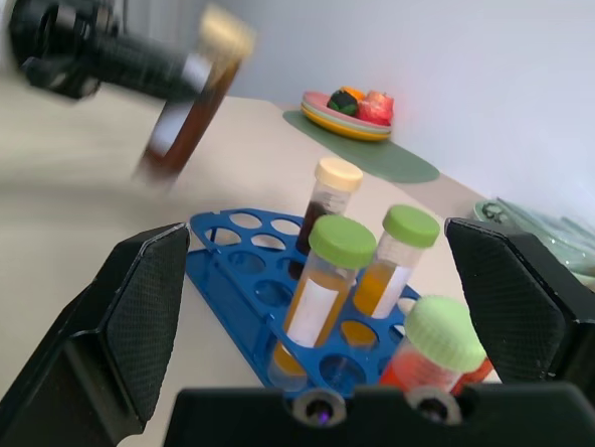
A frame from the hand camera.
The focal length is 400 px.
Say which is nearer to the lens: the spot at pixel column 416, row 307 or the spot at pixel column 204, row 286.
the spot at pixel column 416, row 307
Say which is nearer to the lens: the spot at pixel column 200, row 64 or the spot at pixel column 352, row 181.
the spot at pixel column 200, row 64
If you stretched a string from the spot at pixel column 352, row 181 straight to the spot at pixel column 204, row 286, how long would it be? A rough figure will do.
approx. 13 centimetres
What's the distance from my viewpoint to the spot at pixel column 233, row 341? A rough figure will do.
approx. 27 centimetres
